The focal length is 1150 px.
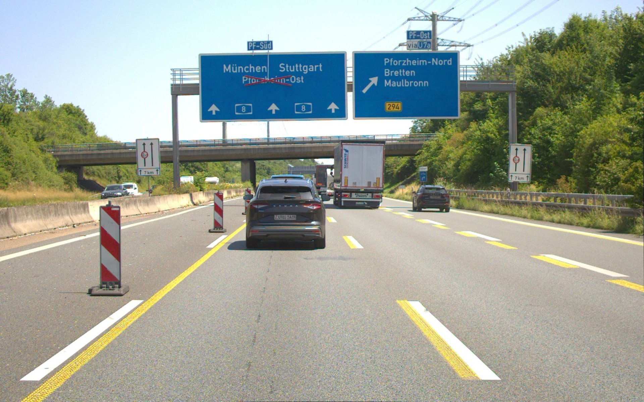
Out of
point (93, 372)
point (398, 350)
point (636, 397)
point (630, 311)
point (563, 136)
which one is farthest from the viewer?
point (563, 136)

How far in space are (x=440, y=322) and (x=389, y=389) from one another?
4186 millimetres

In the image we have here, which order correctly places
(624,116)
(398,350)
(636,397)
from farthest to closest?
(624,116)
(398,350)
(636,397)

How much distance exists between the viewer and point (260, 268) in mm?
20144

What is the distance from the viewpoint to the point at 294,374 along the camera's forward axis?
9.23m

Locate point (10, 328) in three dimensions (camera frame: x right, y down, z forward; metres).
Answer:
(-3.19, 1.35, 11.88)

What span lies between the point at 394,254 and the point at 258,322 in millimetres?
12027

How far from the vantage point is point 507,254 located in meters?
24.7

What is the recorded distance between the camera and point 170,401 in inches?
316

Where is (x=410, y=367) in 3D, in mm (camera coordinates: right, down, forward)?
(747, 1410, 9539)

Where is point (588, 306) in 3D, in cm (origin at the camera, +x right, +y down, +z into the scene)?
(339, 137, 1449)

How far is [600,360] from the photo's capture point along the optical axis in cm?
1011

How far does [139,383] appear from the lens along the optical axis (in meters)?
8.70

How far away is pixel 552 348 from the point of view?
1070cm

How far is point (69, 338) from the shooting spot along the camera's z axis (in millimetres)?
11088

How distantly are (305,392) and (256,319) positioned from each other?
14.1 ft

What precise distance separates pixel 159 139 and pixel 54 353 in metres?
52.0

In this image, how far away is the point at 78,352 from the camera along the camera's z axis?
10.2m

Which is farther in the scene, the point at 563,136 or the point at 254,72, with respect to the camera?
the point at 254,72

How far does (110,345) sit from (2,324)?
208 cm

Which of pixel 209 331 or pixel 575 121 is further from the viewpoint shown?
pixel 575 121

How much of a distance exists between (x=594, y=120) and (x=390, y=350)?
55710mm

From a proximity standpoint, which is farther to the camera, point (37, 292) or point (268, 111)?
point (268, 111)
